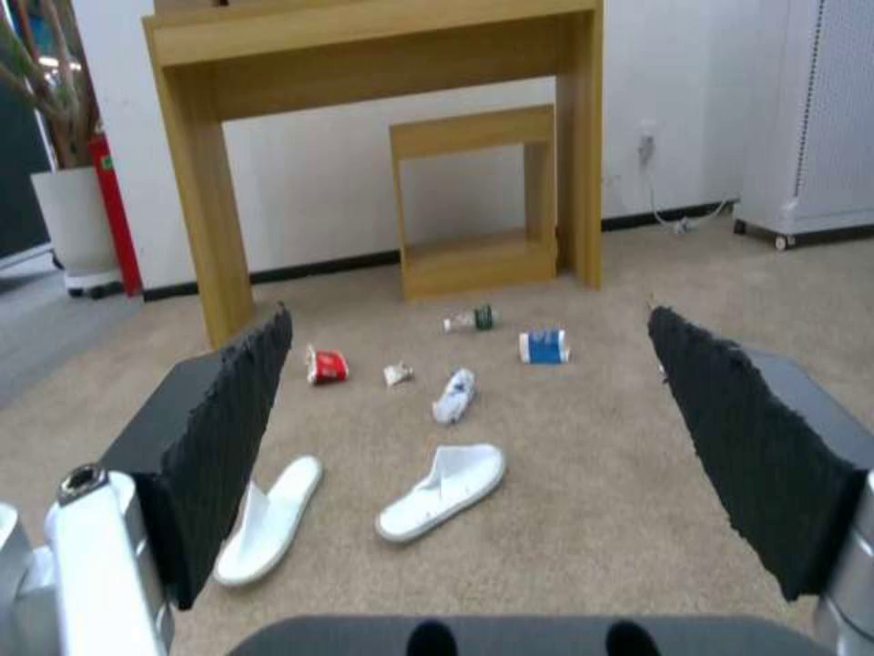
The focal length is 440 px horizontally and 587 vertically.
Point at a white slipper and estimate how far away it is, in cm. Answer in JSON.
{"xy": [465, 472], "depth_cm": 78.3}
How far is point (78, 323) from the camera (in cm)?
188.1
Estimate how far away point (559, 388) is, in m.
1.027
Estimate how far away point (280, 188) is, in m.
1.971
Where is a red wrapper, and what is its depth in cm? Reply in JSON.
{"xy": [326, 365], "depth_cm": 117.2}
